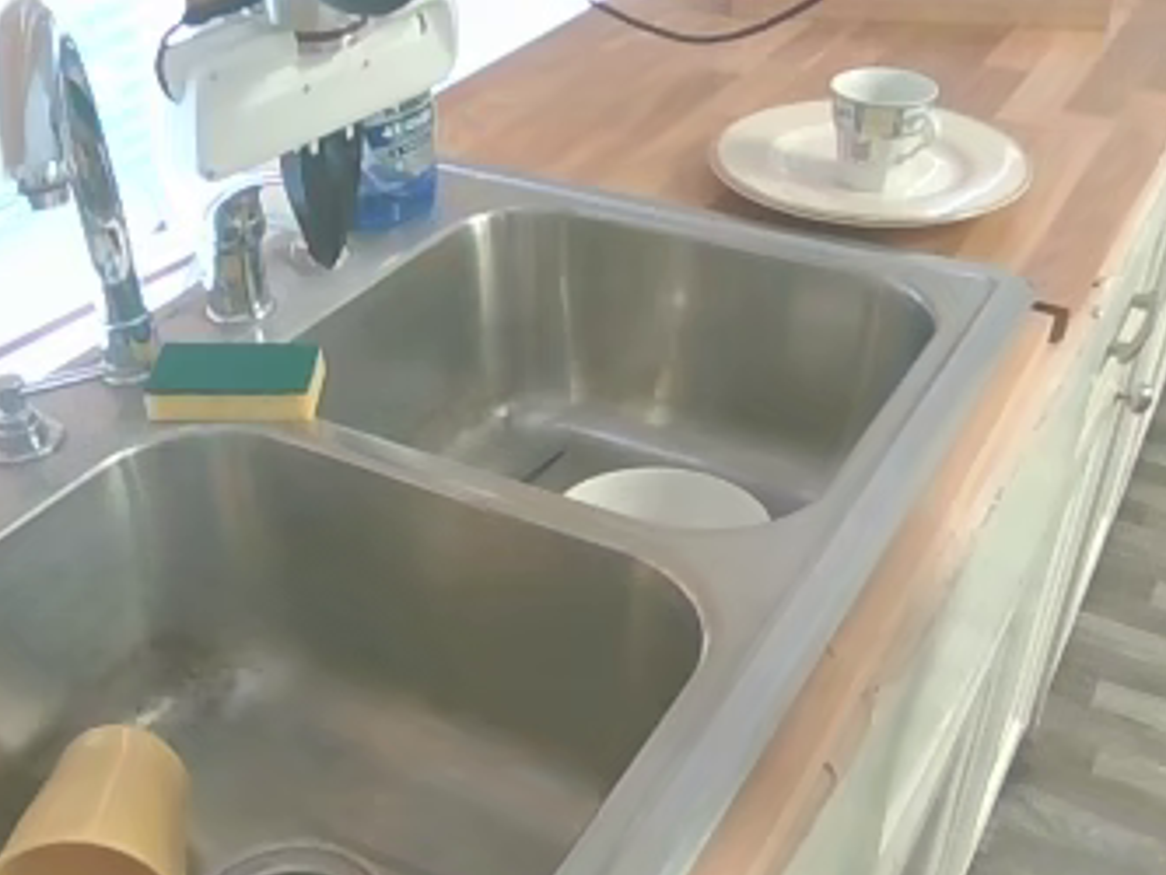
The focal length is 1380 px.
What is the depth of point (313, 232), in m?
0.871
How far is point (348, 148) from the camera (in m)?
0.845
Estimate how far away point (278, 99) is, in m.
0.778
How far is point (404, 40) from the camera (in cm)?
82.4
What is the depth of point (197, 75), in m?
0.732
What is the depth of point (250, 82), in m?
0.761
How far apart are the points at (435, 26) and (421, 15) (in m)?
0.012
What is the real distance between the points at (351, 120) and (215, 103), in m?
0.110
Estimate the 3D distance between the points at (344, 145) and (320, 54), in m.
0.068
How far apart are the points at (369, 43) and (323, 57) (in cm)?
3.4
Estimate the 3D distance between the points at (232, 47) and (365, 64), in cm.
9.8
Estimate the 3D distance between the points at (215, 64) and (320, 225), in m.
0.147
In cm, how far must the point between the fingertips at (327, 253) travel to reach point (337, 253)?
1.1
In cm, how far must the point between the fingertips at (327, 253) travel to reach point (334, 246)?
1.6
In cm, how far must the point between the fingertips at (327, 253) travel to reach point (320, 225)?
3.5
